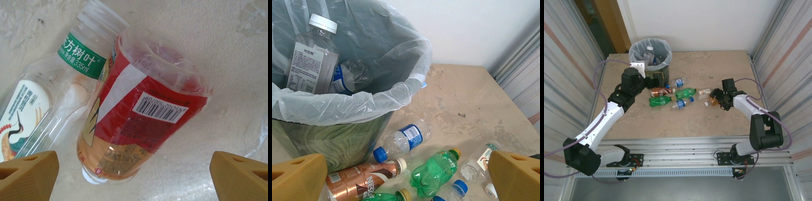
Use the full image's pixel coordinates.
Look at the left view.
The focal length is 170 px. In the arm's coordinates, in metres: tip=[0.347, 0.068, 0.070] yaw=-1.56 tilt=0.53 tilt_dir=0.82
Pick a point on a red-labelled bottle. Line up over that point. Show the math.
Red-labelled bottle: at (138, 130)
Going straight down, the gripper lands at: (136, 156)
Gap right in the image ≈ 0.004 m
Gap up in the image ≈ 0.019 m
Image right, in the arm's axes = (cos(yaw), sin(yaw)) = (cos(-1.56), sin(-1.56)) = (0.011, -1.000)
Image up, in the arm's axes = (-sin(yaw), cos(yaw)) = (1.000, 0.011)
Move = gap right * image right + gap up * image up = 0.004 * (0.011, -1.000) + 0.019 * (1.000, 0.011) = (0.019, -0.004) m
Goal = tip + move = (0.347, 0.068) + (0.019, -0.004) = (0.366, 0.064) m
Distance to move = sqrt(0.019^2 + (-0.004)^2) = 0.019 m
Lined up already (within 0.02 m)? 0.019 < 0.02, so yes
